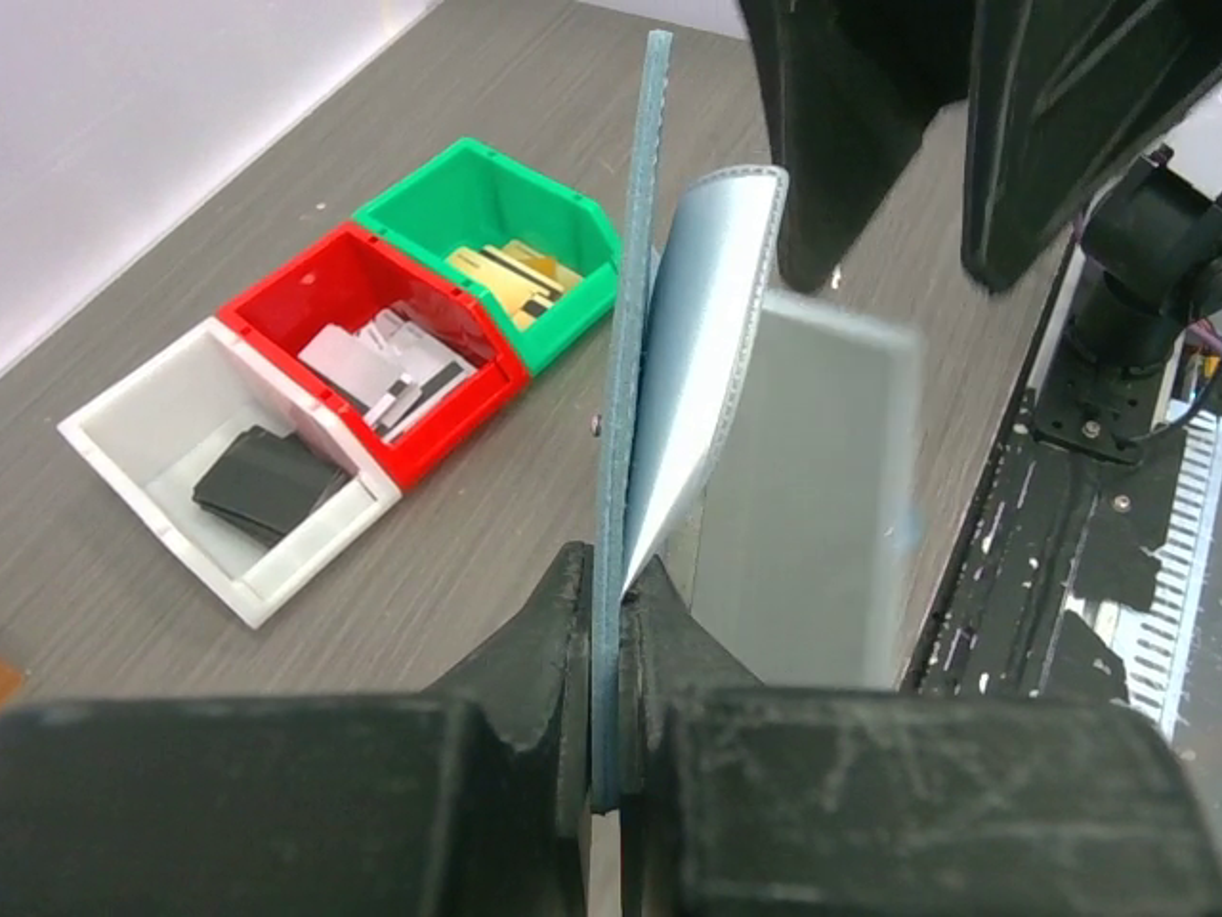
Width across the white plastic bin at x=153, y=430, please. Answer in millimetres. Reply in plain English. From the image, the width of the white plastic bin at x=153, y=430 is estimated at 118 mm.
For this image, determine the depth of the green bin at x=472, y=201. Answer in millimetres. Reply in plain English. Along the camera's viewing axis, the green bin at x=472, y=201 is 664 mm out.
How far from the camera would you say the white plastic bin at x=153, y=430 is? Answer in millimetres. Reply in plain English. The camera's distance to the white plastic bin at x=153, y=430 comes out to 555 mm.
